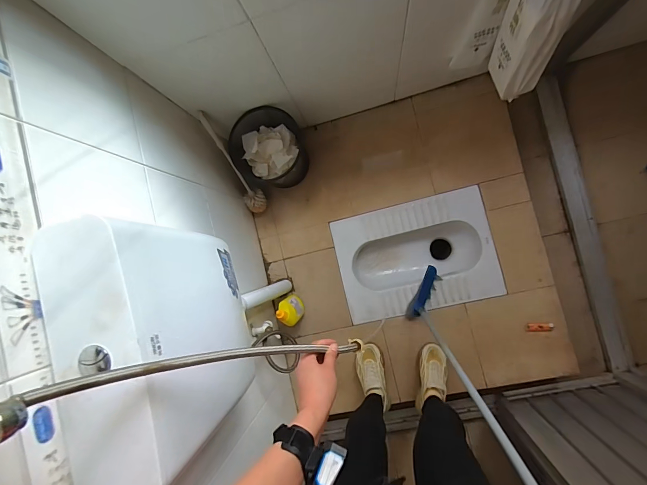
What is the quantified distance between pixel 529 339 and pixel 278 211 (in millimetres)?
950

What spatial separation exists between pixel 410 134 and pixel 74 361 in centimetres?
110.7

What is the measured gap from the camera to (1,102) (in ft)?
1.415

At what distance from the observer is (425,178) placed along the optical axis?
118.7cm

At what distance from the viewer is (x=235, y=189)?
1142 millimetres

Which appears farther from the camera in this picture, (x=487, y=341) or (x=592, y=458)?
(x=487, y=341)

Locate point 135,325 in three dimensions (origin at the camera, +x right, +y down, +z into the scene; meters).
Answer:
(-0.226, 0.100, 0.403)

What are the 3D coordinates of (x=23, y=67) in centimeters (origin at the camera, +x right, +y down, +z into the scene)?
(-42.7, -24.9, 48.0)

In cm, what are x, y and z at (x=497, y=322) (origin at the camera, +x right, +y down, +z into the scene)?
(58.2, 26.9, 113.8)

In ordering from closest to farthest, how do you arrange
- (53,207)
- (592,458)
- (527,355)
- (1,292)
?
1. (1,292)
2. (53,207)
3. (592,458)
4. (527,355)

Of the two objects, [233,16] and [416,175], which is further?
[416,175]

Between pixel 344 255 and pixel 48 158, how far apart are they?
34.66 inches

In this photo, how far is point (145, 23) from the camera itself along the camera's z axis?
0.736 m

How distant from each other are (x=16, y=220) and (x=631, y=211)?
1628mm

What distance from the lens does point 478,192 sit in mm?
1145

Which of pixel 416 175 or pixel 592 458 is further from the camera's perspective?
pixel 416 175

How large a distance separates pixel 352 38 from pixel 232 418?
46.13 inches

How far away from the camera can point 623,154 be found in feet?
3.780

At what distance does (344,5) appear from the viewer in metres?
1.041

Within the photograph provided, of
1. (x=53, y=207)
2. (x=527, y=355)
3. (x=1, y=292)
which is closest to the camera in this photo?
(x=1, y=292)

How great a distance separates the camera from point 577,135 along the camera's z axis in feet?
3.920

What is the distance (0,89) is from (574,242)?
151.6 cm

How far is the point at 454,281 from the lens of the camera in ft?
3.807
